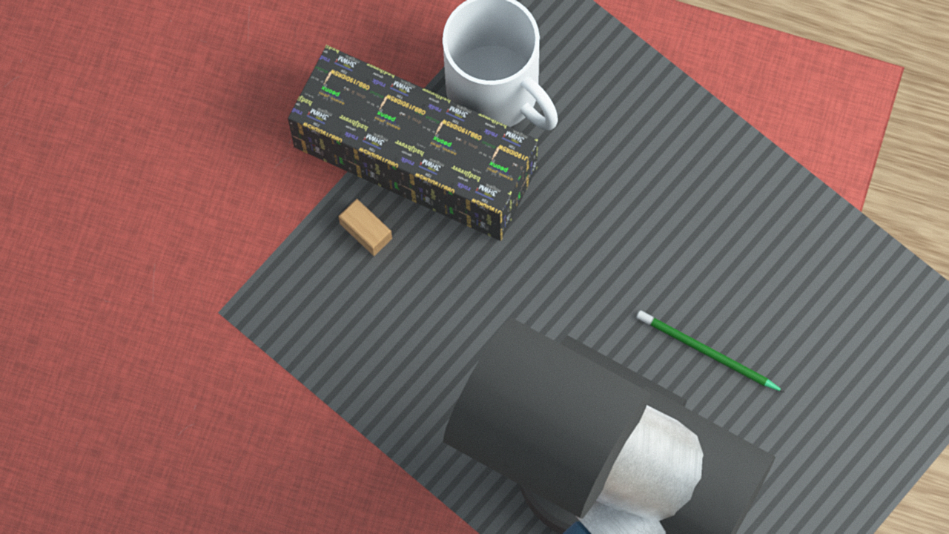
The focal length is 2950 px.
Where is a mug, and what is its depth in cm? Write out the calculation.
Position in the image: (496, 62)
Edge pixels: (445, 69), (538, 63)
Size in the image = √((538 - 445)² + (69 - 63)²) = 93 px
True size ≈ 7.6 cm
Depth = focal length · true size / size in the image = 2950 · 7.6 / 93 = 241.1 cm
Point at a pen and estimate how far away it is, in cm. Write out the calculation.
Position in the image: (706, 350)
Edge pixels: (637, 313), (784, 392)
Size in the image = √((784 - 637)² + (392 - 313)²) = 167 px
True size ≈ 13.6 cm
Depth = focal length · true size / size in the image = 2950 · 13.6 / 167 = 240.2 cm
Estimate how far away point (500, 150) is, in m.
2.410
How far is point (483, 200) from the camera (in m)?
2.397
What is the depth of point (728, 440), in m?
2.053
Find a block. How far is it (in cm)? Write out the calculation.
Position in the image: (365, 227)
Edge pixels: (346, 209), (384, 245)
Size in the image = √((384 - 346)² + (245 - 209)²) = 52 px
True size ≈ 4.4 cm
Depth = focal length · true size / size in the image = 2950 · 4.4 / 52 = 249.6 cm
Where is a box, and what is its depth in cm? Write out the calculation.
Position in the image: (413, 142)
Edge pixels: (302, 91), (524, 192)
Size in the image = √((524 - 302)² + (192 - 91)²) = 244 px
True size ≈ 20.0 cm
Depth = focal length · true size / size in the image = 2950 · 20.0 / 244 = 241.8 cm
